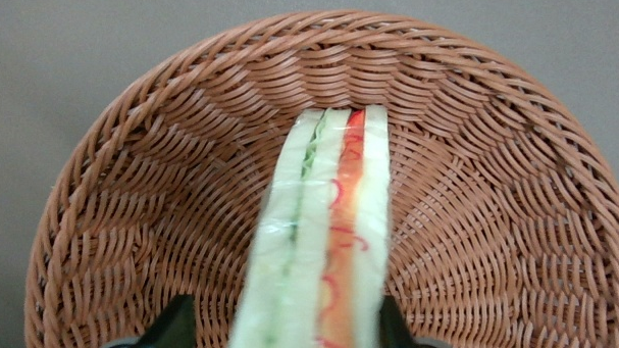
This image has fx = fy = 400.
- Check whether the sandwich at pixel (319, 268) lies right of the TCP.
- Yes
